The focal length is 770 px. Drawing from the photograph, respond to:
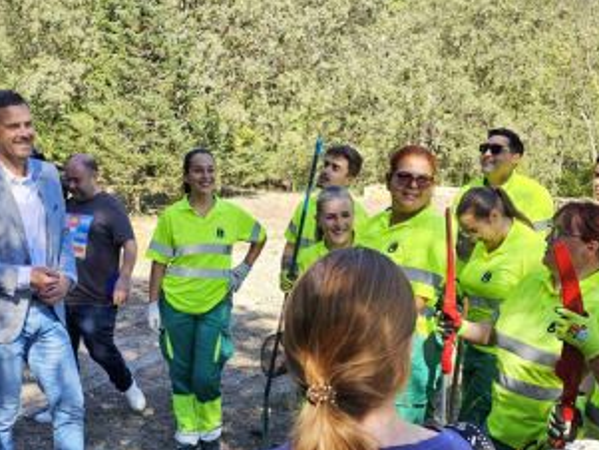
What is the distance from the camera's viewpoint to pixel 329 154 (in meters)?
5.67

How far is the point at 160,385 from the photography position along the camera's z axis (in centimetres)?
674

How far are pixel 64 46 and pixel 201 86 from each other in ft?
13.9

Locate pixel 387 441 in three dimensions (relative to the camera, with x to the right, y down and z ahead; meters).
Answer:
(0.15, 0.39, 1.37)

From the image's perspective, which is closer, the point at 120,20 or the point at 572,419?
the point at 572,419

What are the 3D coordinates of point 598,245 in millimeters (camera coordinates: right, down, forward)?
(1289, 99, 3494)

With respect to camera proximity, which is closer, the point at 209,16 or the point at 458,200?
the point at 458,200

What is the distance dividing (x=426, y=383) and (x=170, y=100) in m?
14.8

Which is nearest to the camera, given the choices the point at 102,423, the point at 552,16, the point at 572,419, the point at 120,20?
the point at 572,419

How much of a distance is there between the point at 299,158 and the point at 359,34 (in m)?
3.96

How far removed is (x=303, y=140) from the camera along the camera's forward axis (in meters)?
22.5

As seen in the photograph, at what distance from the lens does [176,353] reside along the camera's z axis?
5147 millimetres

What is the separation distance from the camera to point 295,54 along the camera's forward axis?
2202 cm

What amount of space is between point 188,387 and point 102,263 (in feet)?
4.19

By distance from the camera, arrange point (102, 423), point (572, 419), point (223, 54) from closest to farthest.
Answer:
point (572, 419) < point (102, 423) < point (223, 54)

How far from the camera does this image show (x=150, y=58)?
1805cm

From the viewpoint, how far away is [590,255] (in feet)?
11.5

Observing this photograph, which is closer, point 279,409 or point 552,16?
point 279,409

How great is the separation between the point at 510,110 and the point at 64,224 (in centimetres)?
2433

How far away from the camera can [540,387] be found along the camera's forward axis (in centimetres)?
344

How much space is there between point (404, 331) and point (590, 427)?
2213mm

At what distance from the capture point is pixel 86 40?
2031cm

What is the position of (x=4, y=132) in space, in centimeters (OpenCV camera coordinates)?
(-148, -46, 375)
